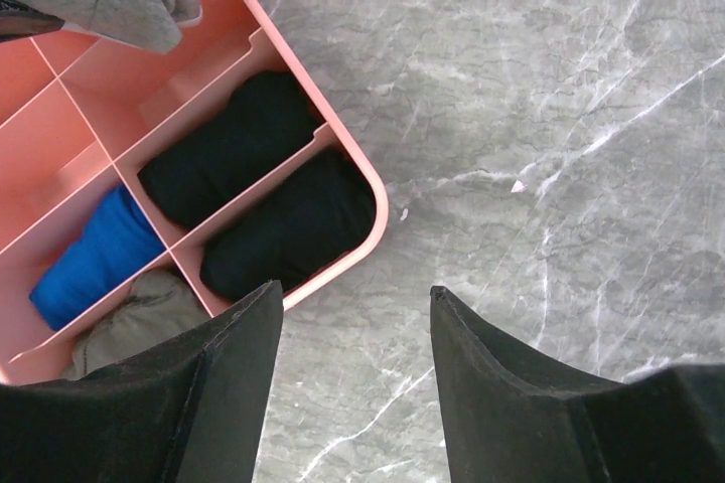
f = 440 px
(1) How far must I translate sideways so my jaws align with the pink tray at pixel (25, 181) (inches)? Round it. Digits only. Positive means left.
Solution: 10
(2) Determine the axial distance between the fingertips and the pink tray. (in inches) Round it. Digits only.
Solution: 6
